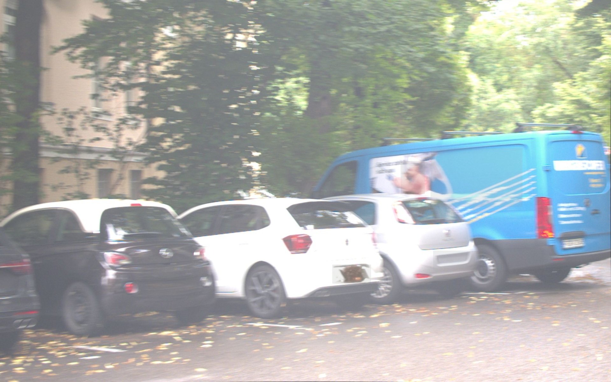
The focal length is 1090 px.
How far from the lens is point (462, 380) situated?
28.0 feet

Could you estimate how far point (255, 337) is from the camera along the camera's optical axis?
1113cm

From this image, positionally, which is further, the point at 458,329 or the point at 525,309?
the point at 525,309

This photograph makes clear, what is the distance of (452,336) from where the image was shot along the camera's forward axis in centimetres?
1112

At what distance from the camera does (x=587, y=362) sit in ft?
31.4

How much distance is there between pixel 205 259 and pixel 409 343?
2666mm

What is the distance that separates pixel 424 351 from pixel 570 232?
5703 mm

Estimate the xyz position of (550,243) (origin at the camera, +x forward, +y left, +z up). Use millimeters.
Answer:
(15080, -3410, -778)

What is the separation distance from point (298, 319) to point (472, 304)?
2638 mm

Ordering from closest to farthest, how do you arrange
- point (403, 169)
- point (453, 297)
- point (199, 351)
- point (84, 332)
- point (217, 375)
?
point (217, 375)
point (199, 351)
point (84, 332)
point (453, 297)
point (403, 169)

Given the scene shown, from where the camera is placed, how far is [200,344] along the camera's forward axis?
10.9 m

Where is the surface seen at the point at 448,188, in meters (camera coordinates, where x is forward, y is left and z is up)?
(16.33, -2.18, -0.02)

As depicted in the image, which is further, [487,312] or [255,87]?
[255,87]

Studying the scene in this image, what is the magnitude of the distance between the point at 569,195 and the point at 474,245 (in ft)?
5.16

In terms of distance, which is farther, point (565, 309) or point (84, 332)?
point (565, 309)

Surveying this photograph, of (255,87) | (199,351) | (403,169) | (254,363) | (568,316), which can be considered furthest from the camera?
(255,87)

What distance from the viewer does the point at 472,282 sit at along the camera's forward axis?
15164 mm

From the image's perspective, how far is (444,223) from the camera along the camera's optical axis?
14.5 metres

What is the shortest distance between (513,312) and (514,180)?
2.72 metres

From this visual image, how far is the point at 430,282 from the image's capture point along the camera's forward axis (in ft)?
46.1

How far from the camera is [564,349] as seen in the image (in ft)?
34.1

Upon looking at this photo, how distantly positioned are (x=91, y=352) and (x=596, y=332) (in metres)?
5.23

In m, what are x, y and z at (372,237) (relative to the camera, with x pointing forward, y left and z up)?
(13.34, -0.85, -0.62)
